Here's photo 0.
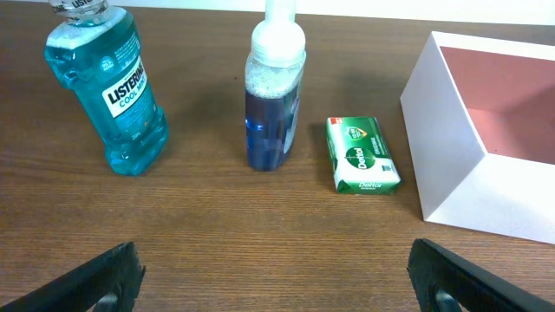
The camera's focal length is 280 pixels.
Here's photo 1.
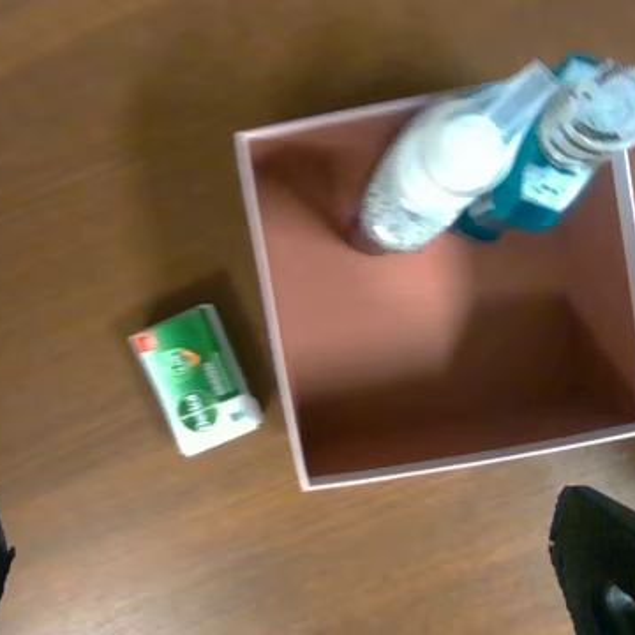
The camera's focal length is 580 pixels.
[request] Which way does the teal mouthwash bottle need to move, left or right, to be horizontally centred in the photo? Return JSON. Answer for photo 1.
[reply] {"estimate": "left"}
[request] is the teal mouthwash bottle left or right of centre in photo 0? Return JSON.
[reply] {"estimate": "left"}
